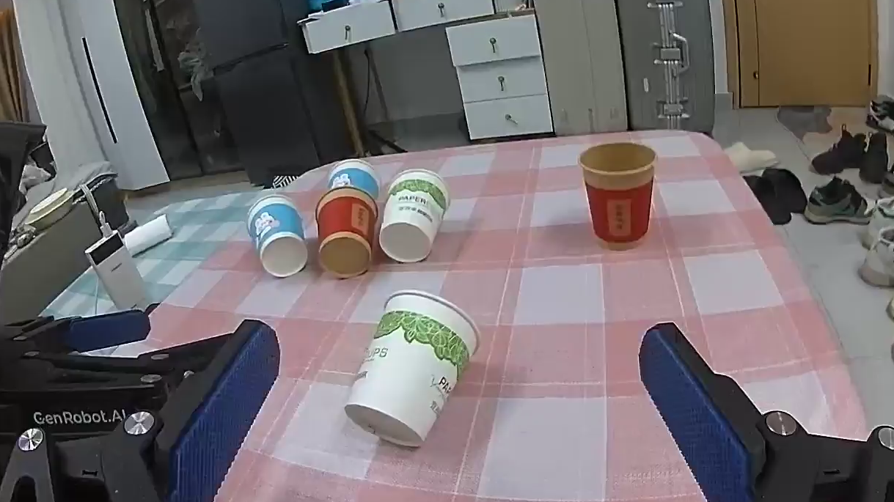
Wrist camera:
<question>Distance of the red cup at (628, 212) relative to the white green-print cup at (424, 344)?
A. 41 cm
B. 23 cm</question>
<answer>B</answer>
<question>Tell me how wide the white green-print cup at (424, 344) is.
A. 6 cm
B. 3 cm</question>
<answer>A</answer>
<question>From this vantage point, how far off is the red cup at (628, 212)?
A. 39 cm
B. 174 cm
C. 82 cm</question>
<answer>A</answer>
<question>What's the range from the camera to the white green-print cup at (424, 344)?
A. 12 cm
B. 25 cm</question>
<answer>B</answer>
